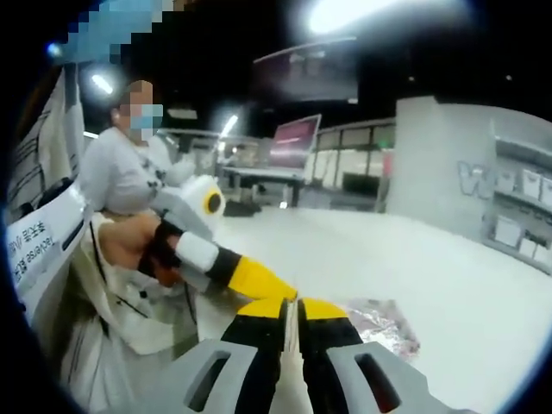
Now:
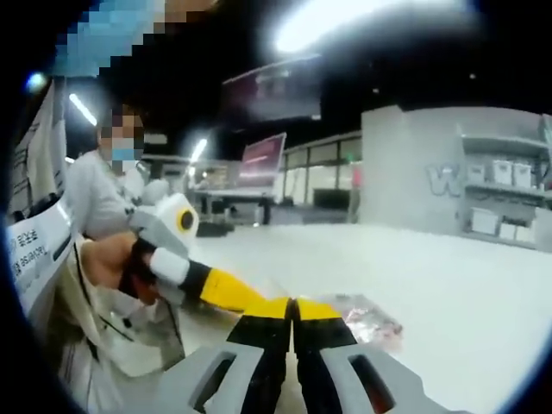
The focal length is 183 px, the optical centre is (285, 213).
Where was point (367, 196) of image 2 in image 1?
[397, 187]
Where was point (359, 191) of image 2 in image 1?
[388, 181]
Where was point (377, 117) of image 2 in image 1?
[412, 106]
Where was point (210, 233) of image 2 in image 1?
[236, 212]
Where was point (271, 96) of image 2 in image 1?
[305, 76]
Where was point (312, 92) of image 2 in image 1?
[348, 75]
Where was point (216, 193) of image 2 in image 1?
[245, 172]
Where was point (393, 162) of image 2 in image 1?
[425, 154]
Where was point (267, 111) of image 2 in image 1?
[301, 92]
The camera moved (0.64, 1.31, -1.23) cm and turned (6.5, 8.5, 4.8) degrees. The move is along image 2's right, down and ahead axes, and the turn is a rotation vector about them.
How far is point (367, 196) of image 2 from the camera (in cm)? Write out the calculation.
Match in image 1: (397, 187)
Lens distortion: too large to triangulate
Estimated depth: about 263.1 cm
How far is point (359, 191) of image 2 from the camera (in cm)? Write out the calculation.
Match in image 1: (388, 181)
Lens distortion: too large to triangulate
Estimated depth: about 276.5 cm
